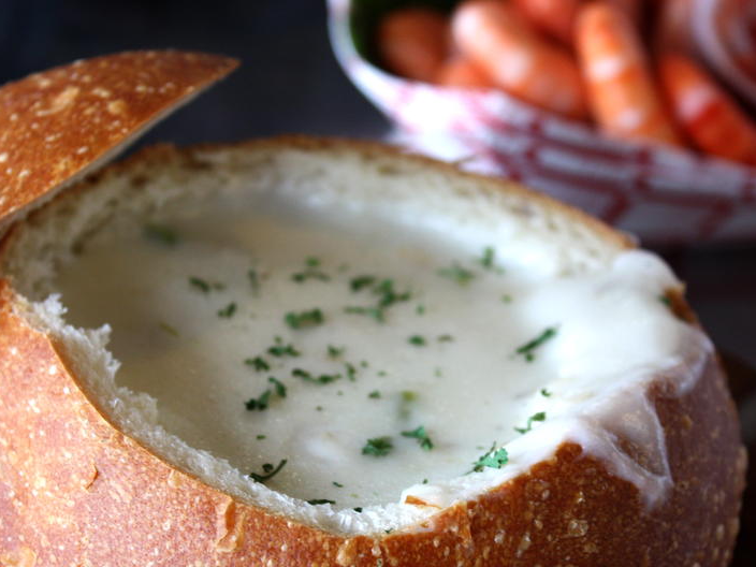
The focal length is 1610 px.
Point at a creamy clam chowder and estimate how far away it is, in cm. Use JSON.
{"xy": [373, 348], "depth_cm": 27.5}
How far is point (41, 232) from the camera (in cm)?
27.1
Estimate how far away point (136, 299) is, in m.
0.27
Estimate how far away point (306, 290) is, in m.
0.28
